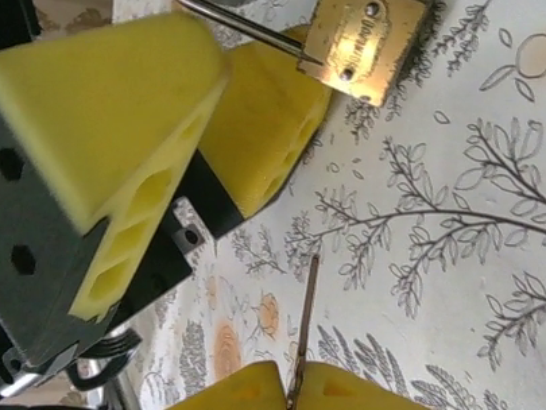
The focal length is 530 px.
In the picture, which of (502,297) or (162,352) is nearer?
(502,297)

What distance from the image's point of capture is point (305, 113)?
158mm

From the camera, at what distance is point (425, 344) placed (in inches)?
5.12

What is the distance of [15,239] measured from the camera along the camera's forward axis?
9.2 centimetres

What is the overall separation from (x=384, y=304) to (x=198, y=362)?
0.595ft

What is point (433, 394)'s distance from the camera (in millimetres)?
127

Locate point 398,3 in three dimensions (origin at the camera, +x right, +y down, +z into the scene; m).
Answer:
(0.030, -0.047, 0.122)

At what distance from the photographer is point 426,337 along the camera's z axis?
13.0 centimetres

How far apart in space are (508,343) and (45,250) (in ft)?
0.30

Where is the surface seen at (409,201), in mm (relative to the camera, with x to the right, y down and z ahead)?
(35, -1, 136)

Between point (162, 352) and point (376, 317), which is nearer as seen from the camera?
point (376, 317)

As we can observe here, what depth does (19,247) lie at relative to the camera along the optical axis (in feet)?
0.30

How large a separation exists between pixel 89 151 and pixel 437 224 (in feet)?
0.27

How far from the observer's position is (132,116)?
3.48 inches

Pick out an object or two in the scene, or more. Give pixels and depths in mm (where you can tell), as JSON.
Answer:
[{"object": "key", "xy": [306, 321]}, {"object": "padlock", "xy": [367, 33], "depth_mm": 127}]

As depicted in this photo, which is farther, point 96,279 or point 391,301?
point 391,301

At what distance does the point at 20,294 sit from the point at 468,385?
94 millimetres

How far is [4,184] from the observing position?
0.09 metres
